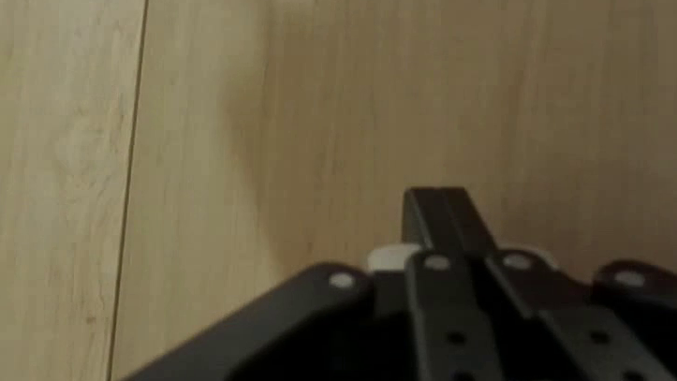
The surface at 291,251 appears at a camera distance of 0.423 m.
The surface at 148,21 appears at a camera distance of 0.485 m.
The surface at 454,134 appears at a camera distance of 0.385 m.
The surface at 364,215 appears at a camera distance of 0.404 m.
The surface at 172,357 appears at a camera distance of 0.101 m.
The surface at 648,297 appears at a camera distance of 0.117 m.
